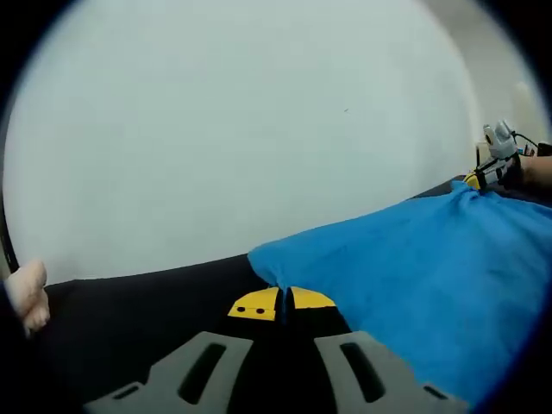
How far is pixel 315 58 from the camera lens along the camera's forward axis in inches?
7.81

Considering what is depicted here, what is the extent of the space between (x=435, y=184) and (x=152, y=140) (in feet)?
1.993

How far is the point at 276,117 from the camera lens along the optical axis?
0.665ft

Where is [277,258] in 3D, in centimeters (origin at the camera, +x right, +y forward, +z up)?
(-0.2, 14.0, -4.0)

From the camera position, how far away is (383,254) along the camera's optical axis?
0.152 metres

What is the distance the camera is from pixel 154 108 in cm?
15.1

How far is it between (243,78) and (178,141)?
0.107 metres

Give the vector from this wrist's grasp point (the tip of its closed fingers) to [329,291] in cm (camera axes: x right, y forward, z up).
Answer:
(4.0, 0.2, -1.5)

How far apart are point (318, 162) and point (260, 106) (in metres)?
0.104

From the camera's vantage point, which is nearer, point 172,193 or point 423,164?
point 172,193

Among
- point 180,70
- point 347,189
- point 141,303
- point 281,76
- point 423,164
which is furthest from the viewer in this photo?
point 423,164

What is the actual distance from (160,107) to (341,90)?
24.6 cm

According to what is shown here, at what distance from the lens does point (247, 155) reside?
202 mm

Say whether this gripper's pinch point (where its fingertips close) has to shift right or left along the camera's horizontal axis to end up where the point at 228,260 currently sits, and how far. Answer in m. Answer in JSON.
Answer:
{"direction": "left", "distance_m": 0.061}

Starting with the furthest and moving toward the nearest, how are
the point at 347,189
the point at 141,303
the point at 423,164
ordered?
the point at 423,164
the point at 347,189
the point at 141,303

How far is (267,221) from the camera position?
22.6cm

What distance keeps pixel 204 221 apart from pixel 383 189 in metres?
0.287

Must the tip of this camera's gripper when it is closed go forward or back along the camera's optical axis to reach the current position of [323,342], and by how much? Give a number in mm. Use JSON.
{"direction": "back", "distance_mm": 70}

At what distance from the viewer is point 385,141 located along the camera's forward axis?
0.267m

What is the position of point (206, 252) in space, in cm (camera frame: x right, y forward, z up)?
(-9.0, 20.8, -5.5)

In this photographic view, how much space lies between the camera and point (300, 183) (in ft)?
0.755

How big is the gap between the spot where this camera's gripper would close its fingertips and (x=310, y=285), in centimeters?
2.8

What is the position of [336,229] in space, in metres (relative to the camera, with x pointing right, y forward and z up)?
(0.057, 0.177, -0.023)

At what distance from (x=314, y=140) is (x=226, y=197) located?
0.436ft

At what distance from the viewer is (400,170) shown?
0.294m
